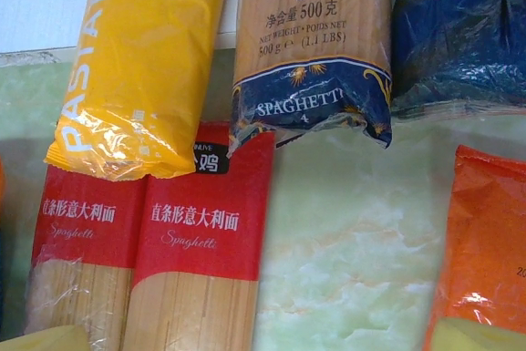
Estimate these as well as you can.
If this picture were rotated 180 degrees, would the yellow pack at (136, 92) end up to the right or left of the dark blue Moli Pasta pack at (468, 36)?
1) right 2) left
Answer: 1
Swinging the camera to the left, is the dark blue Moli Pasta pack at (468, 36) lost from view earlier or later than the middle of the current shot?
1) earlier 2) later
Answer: 1
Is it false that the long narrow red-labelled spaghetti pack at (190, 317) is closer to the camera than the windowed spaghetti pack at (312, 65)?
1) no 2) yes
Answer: 2
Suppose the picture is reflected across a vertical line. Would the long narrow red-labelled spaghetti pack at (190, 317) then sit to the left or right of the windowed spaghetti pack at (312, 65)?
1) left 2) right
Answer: 2
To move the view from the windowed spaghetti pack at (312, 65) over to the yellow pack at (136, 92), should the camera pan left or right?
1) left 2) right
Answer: 1
